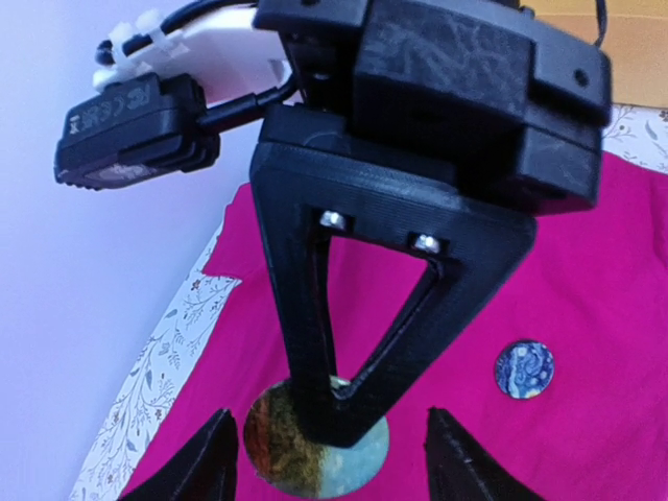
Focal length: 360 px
(1) How distant is point [85, 382] from point [362, 151], in millimeters? Digits only.
Solution: 549
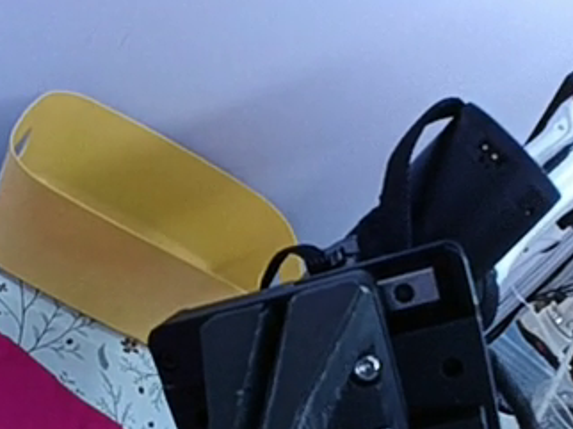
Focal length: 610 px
(2) How distant is point [394, 216] from point [317, 289], in millimeters? Digits only.
Solution: 93
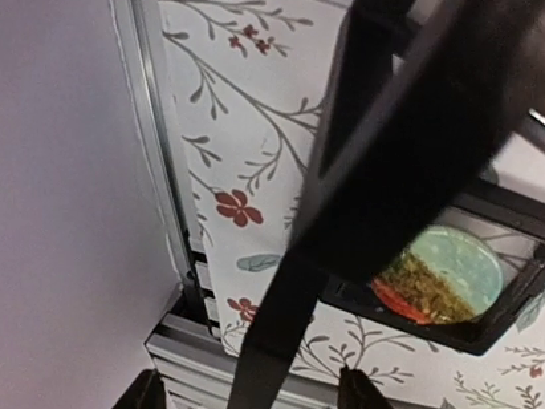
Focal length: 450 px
(3) How distant is point [374, 326] from point [177, 76], in millimeters? Digits only.
Solution: 126
